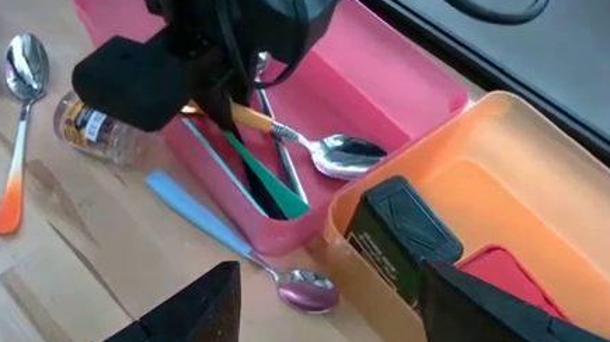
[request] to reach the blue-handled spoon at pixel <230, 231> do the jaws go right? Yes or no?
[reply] No
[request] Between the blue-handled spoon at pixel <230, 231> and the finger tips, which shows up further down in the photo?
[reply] The finger tips are further down in the photo.
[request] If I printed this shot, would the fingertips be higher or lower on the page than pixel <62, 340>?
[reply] In the shot, the fingertips appear higher than pixel <62, 340>.
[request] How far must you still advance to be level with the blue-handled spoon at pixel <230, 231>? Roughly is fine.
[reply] It's 190 millimeters.
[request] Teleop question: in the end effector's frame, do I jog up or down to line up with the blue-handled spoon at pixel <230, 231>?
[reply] Go down.
